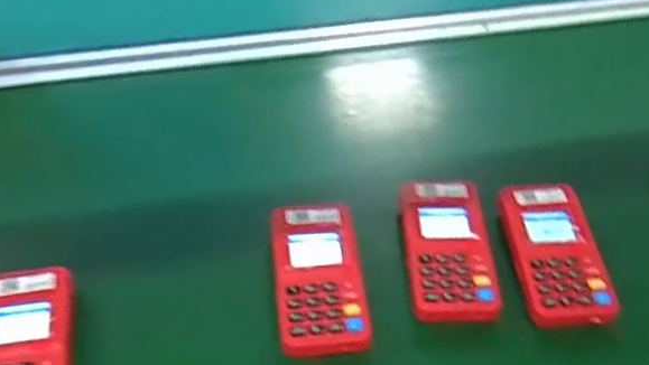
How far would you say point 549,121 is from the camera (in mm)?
1718

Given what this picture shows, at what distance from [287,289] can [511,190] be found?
0.660 feet

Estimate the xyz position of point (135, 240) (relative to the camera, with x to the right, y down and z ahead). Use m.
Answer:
(-0.218, 0.067, 0.870)

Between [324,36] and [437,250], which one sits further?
[324,36]

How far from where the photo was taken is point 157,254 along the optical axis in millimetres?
886

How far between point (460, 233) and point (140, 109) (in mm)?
437

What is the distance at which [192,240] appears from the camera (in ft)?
2.985

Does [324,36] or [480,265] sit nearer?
[480,265]

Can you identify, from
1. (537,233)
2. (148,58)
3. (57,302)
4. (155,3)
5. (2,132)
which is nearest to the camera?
(57,302)

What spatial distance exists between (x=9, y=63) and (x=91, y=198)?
168mm

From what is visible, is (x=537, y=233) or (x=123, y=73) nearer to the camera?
(x=537, y=233)

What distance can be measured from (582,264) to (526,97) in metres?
1.215

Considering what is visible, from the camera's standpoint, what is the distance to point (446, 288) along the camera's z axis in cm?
53.8

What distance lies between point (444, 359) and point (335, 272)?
9.9 cm

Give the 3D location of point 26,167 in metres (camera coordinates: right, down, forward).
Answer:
(-0.306, -0.016, 0.776)

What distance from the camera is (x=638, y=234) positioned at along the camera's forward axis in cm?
63.6

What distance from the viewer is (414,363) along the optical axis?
527 millimetres

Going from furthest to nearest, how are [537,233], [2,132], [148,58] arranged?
[148,58]
[2,132]
[537,233]

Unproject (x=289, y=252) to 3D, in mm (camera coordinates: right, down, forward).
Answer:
(-26, 52, 555)

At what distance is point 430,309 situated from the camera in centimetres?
53.0

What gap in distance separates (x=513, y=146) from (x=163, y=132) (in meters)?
1.092

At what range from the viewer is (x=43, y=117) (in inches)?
30.44

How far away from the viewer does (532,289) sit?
54.0cm
